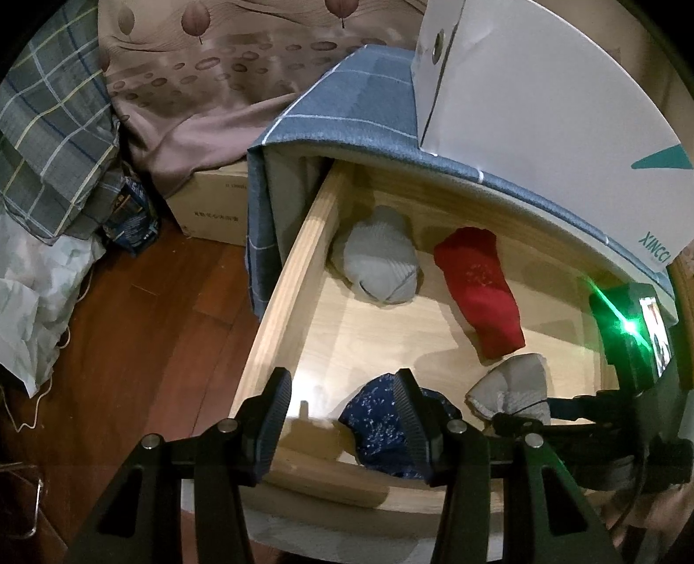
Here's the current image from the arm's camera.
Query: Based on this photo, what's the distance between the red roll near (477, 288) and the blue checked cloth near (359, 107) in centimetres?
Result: 17.0 cm
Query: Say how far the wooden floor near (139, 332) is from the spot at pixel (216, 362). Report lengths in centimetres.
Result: 22.9 cm
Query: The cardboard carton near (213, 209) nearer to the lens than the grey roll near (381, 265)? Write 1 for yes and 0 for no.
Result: 0
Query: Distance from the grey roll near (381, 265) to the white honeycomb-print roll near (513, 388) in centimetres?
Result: 15.0 cm
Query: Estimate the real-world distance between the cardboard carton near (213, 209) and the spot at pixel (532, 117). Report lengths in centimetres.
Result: 56.7 cm
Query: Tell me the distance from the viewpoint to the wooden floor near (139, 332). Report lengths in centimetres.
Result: 49.3 cm
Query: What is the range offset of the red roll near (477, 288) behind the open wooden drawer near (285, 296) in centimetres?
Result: 5.4 cm
